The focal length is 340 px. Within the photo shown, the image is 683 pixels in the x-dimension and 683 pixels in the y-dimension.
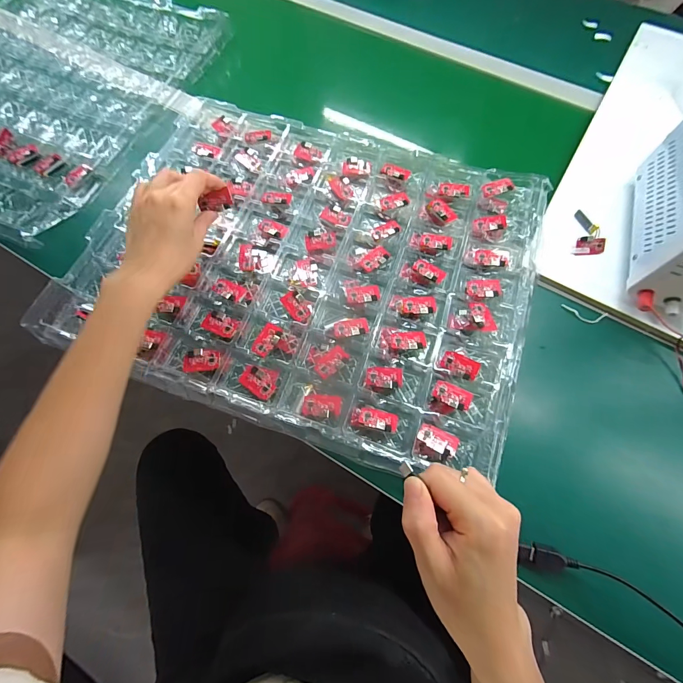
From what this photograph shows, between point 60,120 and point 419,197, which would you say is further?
point 60,120

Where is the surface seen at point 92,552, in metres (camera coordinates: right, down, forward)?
(-0.740, 0.628, 1.023)

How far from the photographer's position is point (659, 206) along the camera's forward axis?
0.38 meters

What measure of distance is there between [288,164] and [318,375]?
29.8cm

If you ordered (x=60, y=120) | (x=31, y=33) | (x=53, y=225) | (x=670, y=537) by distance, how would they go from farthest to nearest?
(x=31, y=33) → (x=60, y=120) → (x=53, y=225) → (x=670, y=537)

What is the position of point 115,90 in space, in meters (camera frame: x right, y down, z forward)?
(-0.347, -0.386, 0.528)

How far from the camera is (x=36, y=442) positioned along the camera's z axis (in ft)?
0.85

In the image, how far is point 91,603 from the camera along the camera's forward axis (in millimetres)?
1001

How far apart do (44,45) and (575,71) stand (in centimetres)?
88.0

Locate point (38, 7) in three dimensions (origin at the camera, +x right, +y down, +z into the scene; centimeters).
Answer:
(-51.1, -56.4, 58.0)

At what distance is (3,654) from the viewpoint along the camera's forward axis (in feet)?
0.58

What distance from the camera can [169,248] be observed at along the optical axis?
0.984ft

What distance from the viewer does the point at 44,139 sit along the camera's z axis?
47.9cm

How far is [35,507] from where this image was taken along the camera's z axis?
0.790 ft

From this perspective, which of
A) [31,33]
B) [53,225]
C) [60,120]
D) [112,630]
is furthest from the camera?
[112,630]

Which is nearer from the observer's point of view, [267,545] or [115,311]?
[115,311]

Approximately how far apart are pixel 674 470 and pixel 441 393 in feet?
0.85

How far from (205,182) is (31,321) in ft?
0.76

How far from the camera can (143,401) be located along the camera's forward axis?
111.2 cm

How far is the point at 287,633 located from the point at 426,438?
252 mm

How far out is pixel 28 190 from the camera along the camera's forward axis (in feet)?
1.46

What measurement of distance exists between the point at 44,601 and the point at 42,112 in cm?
62.3

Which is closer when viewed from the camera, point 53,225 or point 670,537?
point 670,537
